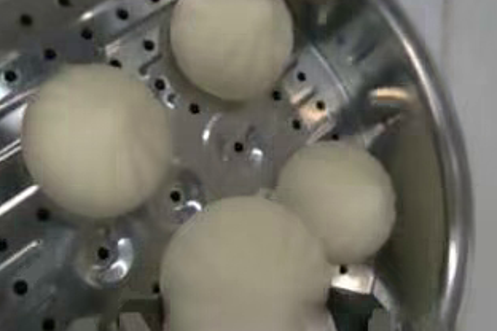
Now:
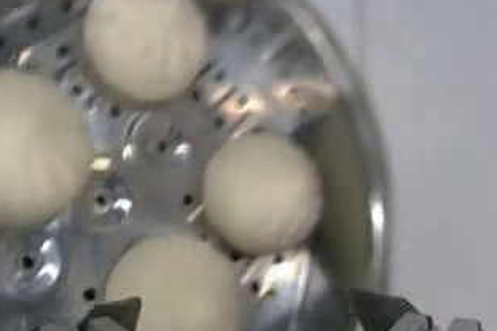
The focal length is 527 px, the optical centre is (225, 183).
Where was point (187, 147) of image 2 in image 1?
[263, 149]
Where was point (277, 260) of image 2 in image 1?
[342, 270]
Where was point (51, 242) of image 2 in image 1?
[127, 236]
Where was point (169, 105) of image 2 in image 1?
[249, 105]
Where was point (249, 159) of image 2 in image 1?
[323, 166]
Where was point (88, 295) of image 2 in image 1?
[155, 289]
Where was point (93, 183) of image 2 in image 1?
[169, 180]
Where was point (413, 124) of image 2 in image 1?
[489, 134]
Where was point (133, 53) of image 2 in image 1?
[218, 52]
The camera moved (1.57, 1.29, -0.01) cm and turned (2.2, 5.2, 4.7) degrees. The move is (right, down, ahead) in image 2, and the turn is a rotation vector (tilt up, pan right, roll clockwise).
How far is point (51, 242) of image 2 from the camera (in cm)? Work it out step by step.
Match in image 1: (127, 236)
Lens distortion: small
Corrected for the turn = (127, 236) rotated by (-2.2, -5.2, -4.7) degrees = (82, 268)
Disparity in x = 82 - 51 = 31 px
Pixels from centre = 82 - 225 = -143 px
Depth = (focal length * move right - pixels from centre * move ahead) / disparity = (527 * 1.57 - (-143) * (-0.01)) / 31 = (827.39 - 1.43) / 31 = 825.96 / 31 = 26.6 cm
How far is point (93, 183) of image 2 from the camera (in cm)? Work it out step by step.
Match in image 1: (169, 180)
Lens distortion: small
Corrected for the turn = (169, 180) rotated by (-2.2, -5.2, -4.7) degrees = (121, 207)
Disparity in x = 121 - 93 = 28 px
Pixels from centre = 121 - 225 = -104 px
Depth = (focal length * move right - pixels from centre * move ahead) / disparity = (527 * 1.57 - (-104) * (-0.01)) / 28 = (827.39 - 1.04) / 28 = 826.35 / 28 = 29.5 cm
